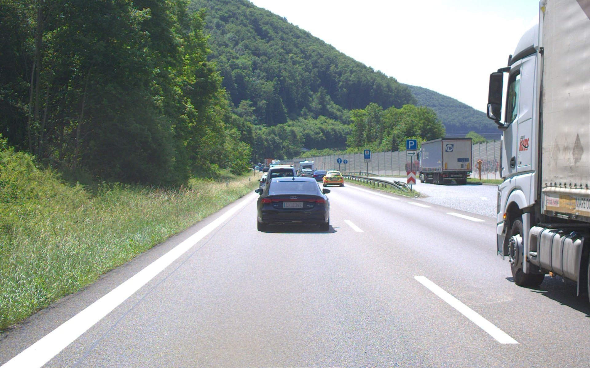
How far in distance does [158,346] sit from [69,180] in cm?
2996

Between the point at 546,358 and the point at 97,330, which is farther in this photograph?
the point at 97,330

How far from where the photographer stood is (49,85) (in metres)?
46.0

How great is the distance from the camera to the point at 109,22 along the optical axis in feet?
150

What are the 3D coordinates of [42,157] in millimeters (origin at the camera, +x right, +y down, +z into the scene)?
(-10117, -925, 42540)

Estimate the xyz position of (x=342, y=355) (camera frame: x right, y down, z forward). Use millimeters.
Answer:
(407, 1445, 8701)

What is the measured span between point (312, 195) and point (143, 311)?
1471cm

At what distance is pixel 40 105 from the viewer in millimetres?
45475

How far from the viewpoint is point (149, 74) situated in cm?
4706

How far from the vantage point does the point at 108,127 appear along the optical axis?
156ft

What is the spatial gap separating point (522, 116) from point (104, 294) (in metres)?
6.21

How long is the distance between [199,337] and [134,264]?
25.1 feet

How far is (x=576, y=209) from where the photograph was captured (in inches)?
458

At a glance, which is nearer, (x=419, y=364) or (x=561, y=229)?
(x=419, y=364)

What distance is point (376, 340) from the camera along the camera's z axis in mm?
9600

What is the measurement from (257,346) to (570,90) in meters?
5.03

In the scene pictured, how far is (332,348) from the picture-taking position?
915 centimetres

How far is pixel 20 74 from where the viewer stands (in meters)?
49.8

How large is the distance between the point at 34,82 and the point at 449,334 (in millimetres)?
39273

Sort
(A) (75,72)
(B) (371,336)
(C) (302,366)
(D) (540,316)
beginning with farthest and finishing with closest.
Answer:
(A) (75,72) > (D) (540,316) > (B) (371,336) > (C) (302,366)

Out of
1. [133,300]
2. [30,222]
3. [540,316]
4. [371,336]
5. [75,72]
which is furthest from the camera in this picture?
[75,72]

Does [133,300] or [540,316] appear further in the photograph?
[133,300]

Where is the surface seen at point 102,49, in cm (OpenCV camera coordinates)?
(-831, -568, 4587)
